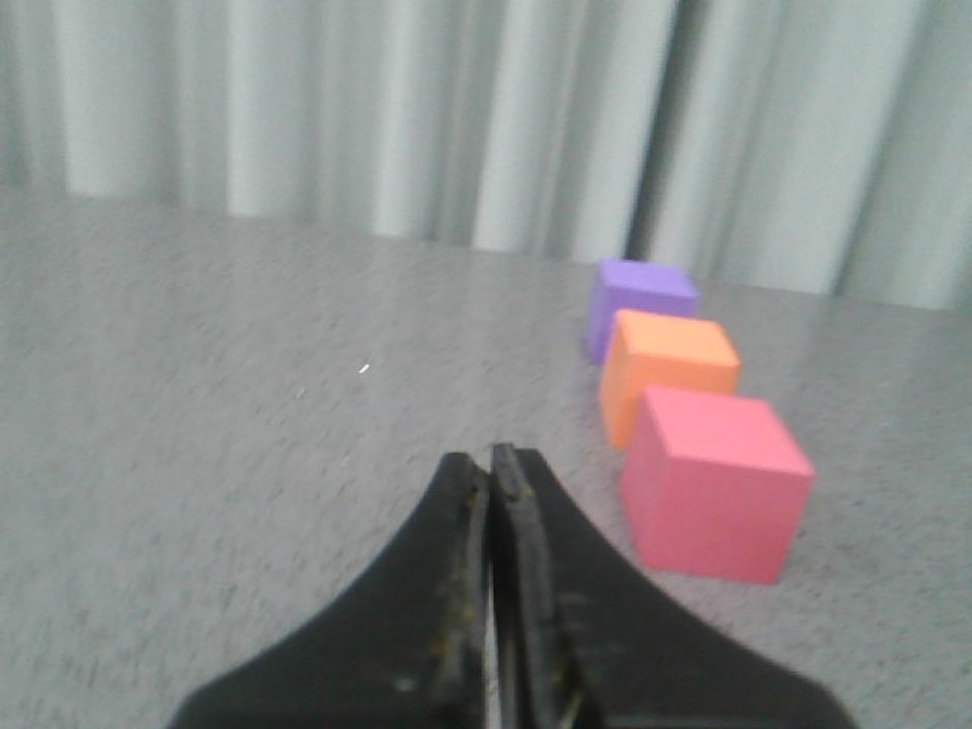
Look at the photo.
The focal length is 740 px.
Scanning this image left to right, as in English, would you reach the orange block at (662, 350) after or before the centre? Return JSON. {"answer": "after"}
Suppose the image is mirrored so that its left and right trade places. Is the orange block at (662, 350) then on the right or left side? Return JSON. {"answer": "left"}
